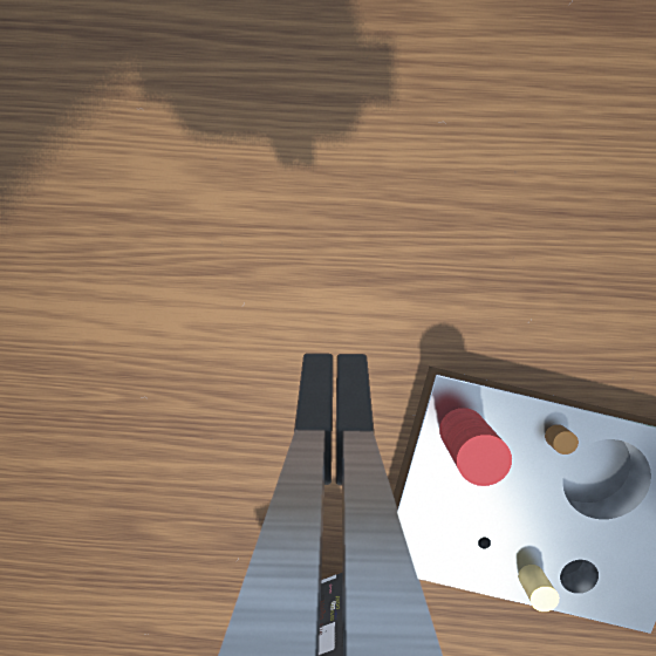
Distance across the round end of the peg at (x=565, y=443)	0.013 metres
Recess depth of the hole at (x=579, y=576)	0.016 metres
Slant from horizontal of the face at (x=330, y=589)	90 degrees
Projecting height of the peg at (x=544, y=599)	0.018 metres
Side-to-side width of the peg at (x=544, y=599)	0.015 metres
